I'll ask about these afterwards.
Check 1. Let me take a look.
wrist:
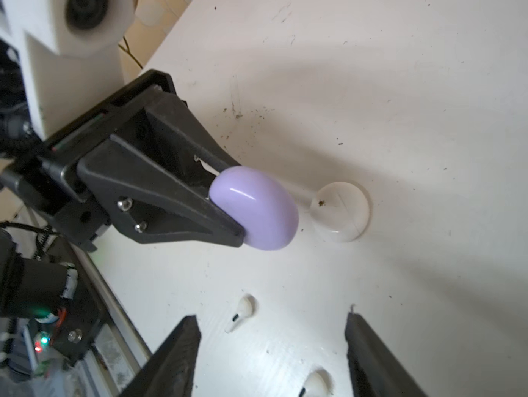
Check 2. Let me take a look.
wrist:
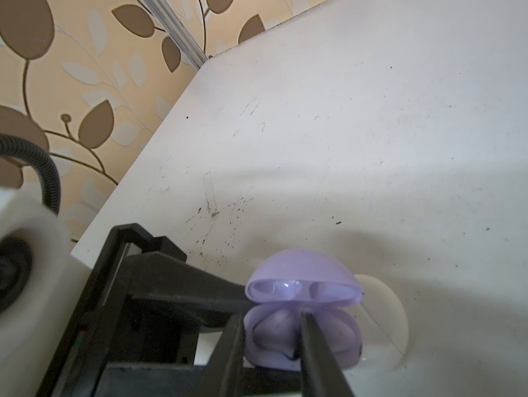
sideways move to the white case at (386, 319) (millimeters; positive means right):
70
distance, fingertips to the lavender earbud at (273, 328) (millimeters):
10
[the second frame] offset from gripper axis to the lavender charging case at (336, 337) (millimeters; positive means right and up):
[26, -8]
